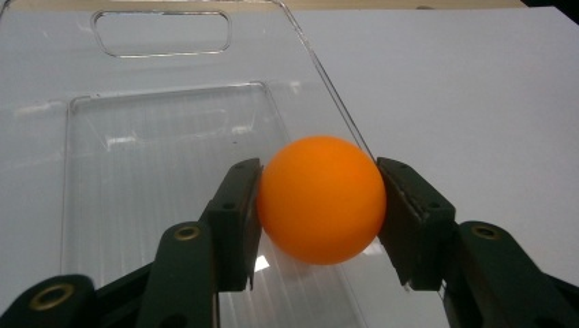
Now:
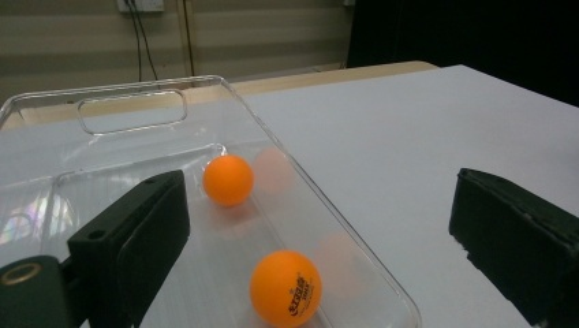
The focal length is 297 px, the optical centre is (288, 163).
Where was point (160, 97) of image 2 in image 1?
[200, 19]
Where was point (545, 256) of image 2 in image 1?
on the gripper
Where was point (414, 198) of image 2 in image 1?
[472, 193]
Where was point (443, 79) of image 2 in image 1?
[527, 26]
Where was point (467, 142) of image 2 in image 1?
[540, 125]
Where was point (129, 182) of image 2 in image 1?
[155, 121]
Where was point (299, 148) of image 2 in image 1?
[353, 102]
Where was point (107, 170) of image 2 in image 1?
[128, 99]
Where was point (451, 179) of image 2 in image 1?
[514, 174]
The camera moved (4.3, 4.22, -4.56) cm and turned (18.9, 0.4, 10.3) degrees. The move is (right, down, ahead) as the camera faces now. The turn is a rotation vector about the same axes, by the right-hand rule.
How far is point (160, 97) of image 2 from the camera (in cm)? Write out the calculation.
Same point in image 1: (200, 19)
Lens distortion: small
With the camera's turn undone = (200, 19) rotated by (-18.9, -0.4, -10.3) degrees = (191, 142)
Parallax in y = 142 - 97 = 45 px
Pixels from centre = 142 - 163 = -21 px
Depth = (focal length · move down - pixels from centre · move ahead) / parallax = (297 · 4.22 - (-21) · (-4.56)) / 45 = (1253.34 - 95.76) / 45 = 1157.58 / 45 = 25.7 cm
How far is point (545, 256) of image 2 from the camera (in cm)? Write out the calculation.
Same point in image 1: it moves with the camera, so can't triangulate
Depth by eye ≈ 6.1 cm
